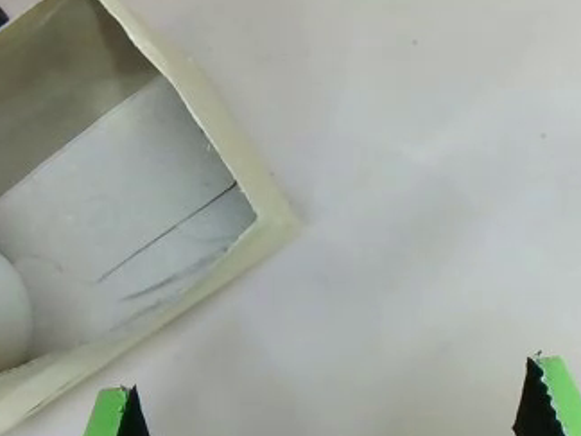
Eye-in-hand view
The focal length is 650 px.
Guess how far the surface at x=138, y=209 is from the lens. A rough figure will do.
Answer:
25 cm
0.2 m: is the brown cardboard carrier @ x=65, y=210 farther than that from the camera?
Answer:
Yep
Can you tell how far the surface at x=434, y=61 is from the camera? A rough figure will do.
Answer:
24 cm
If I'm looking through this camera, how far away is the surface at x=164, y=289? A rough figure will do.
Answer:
25 cm
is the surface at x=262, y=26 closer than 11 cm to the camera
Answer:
Nope
